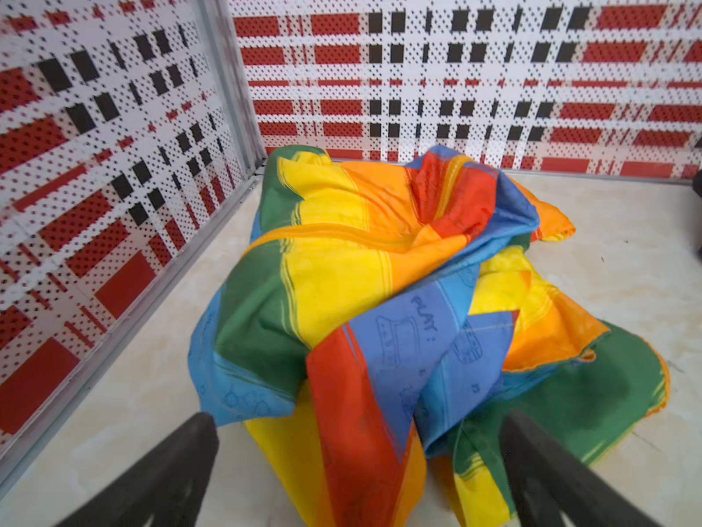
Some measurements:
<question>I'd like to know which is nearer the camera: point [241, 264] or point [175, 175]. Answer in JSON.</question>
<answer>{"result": "point [241, 264]"}</answer>
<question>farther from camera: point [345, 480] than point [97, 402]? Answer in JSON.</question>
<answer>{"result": false}</answer>
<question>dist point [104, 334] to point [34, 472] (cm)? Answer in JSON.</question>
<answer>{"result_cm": 15.5}</answer>
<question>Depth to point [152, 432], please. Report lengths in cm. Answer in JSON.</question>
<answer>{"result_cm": 21.4}</answer>
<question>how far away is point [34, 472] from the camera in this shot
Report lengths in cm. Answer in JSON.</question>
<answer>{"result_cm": 20.1}</answer>
